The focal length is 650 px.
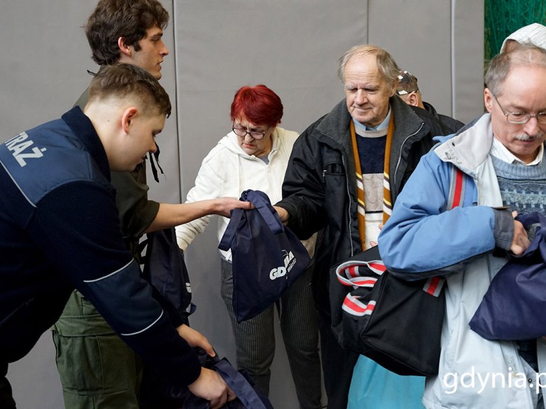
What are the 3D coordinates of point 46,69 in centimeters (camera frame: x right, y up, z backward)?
(-115, 69, -328)

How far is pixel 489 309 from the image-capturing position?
4.99 feet

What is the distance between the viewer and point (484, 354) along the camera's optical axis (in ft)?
5.05

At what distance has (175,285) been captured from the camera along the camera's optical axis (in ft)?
7.43

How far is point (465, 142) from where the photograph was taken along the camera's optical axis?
5.39 feet

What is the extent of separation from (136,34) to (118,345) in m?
1.07

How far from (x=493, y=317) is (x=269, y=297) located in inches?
39.9

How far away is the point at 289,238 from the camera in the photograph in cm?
242

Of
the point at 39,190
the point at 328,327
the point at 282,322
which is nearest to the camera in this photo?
the point at 39,190

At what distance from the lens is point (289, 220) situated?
243 cm

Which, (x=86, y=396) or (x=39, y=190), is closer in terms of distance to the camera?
(x=39, y=190)

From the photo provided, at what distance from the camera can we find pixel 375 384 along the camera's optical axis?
1.99m

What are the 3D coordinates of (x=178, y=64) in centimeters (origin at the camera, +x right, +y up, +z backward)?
(-51, 76, -350)

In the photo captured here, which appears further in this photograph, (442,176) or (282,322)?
(282,322)

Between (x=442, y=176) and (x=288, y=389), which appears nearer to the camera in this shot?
(x=442, y=176)

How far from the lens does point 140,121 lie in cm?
155

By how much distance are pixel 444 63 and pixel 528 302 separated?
2.87 meters

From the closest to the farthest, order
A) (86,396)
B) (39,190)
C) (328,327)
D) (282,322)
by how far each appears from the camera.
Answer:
1. (39,190)
2. (86,396)
3. (328,327)
4. (282,322)

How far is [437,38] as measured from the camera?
4.05m

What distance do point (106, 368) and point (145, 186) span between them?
2.05ft

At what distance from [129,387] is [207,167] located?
130 cm

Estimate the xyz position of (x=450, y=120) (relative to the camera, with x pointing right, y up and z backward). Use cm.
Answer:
(81, 38, -296)

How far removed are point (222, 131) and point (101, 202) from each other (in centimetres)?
224
